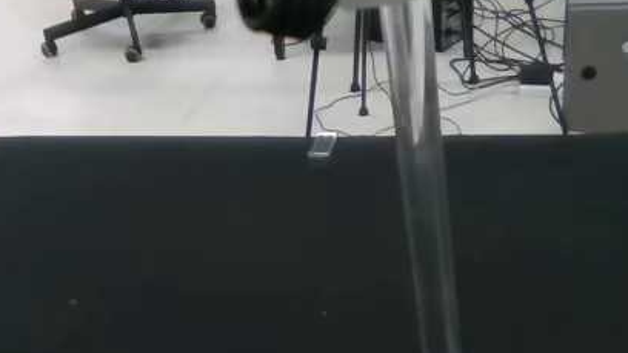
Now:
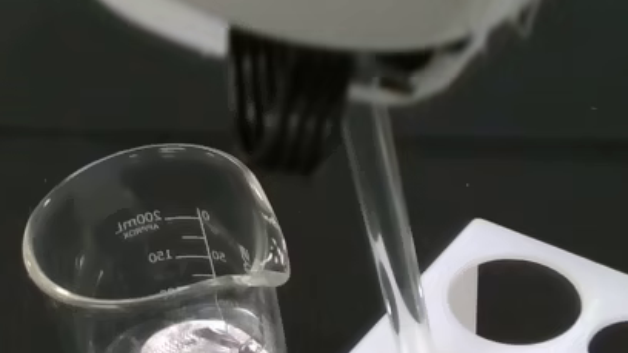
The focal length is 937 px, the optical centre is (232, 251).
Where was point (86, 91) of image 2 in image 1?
[204, 338]
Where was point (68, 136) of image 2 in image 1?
out of view
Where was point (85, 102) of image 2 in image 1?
[203, 348]
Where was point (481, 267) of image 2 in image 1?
out of view
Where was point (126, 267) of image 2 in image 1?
out of view
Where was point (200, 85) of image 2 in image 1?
[299, 339]
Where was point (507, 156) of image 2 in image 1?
out of view
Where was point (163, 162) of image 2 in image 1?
out of view
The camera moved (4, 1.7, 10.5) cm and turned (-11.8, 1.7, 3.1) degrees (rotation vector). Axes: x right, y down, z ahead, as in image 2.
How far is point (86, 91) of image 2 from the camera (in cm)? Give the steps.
In image 1: (204, 338)
Lens distortion: small
Corrected for the turn = (204, 338) rotated by (11.8, -1.7, -3.1) degrees = (175, 147)
Disparity in x = 175 − 86 = 89 px
Pixels from centre = 175 − 232 = -57 px
Depth = (focal length × move right − pixels from centre × move ahead) / disparity = (937 × 4 − (-57) × 10.5) / 89 = (3748 − (-598.5)) / 89 = 4346.5 / 89 = 48.8 cm
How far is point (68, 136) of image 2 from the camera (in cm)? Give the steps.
In image 1: out of view, so can't triangulate
Estimated depth ≈ 46.2 cm
